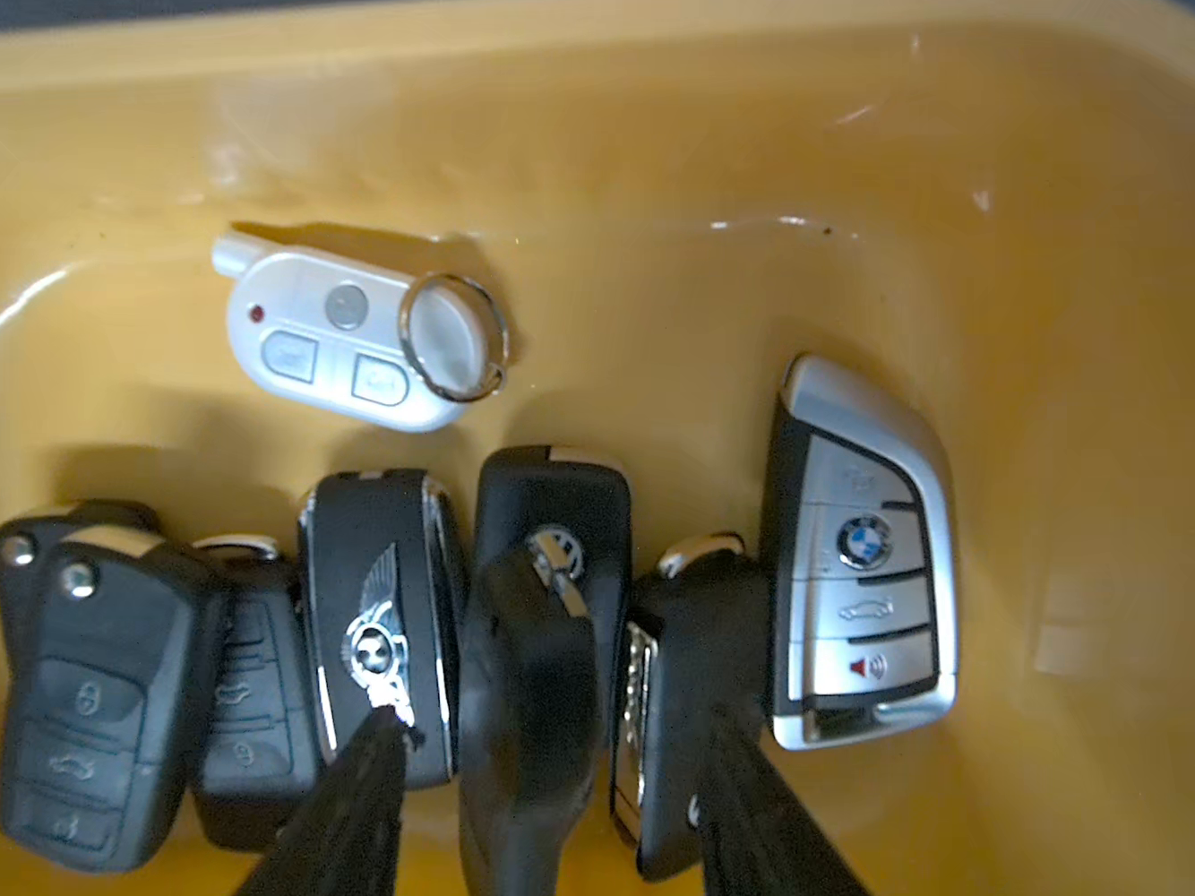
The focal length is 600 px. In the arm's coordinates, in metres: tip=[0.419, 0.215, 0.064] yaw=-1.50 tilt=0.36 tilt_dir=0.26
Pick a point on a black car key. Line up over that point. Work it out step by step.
Black car key: pixel (525, 684)
Going straight down, the gripper lands at: (572, 731)
Gap right in the image ≈ -0.007 m
Gap up in the image ≈ 0.011 m
Image right, in the arm's axes = (cos(yaw), sin(yaw)) = (cos(-1.50), sin(-1.50)) = (0.071, -0.997)
Image up, in the arm's axes = (-sin(yaw), cos(yaw)) = (0.997, 0.071)
Move = gap right × image right + gap up × image up = -0.007 × (0.071, -0.997) + 0.011 × (0.997, 0.071) = (0.010, 0.008) m
Target = tip + move = (0.419, 0.215) + (0.010, 0.008) = (0.429, 0.223) m
Distance to move = √(0.010² + 0.008²) = 0.013 m
Lined up before moving (within 0.02 m)? 0.013 < 0.02, so yes
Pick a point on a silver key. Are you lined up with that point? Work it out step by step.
Silver key: pixel (861, 555)
Going straight down, the gripper lands at: (572, 731)
Gap right in the image ≈ 0.054 m
Gap up in the image ≈ 0.017 m
Image right, in the arm's axes = (cos(yaw), sin(yaw)) = (cos(-1.50), sin(-1.50)) = (0.071, -0.997)
Image up, in the arm's axes = (-sin(yaw), cos(yaw)) = (0.997, 0.071)
Move = gap right × image right + gap up × image up = 0.054 × (0.071, -0.997) + 0.017 × (0.997, 0.071) = (0.021, -0.053) m
Target = tip + move = (0.419, 0.215) + (0.021, -0.053) = (0.440, 0.162) m
Distance to move = √(0.021² + (-0.053)²) = 0.057 m
Lined up (within 0.02 m)? 0.057 ≥ 0.02, so no
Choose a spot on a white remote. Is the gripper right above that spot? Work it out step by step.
White remote: pixel (358, 341)
Going straight down, the gripper lands at: (572, 731)
Gap right in the image ≈ -0.045 m
Gap up in the image ≈ 0.055 m
Image right, in the arm's axes = (cos(yaw), sin(yaw)) = (cos(-1.50), sin(-1.50)) = (0.071, -0.997)
Image up, in the arm's axes = (-sin(yaw), cos(yaw)) = (0.997, 0.071)
Move = gap right × image right + gap up × image up = -0.045 × (0.071, -0.997) + 0.055 × (0.997, 0.071) = (0.052, 0.049) m
Target = tip + move = (0.419, 0.215) + (0.052, 0.049) = (0.471, 0.264) m
Distance to move = √(0.052² + 0.049²) = 0.071 m
Lined up (within 0.02 m)? 0.071 ≥ 0.02, so no
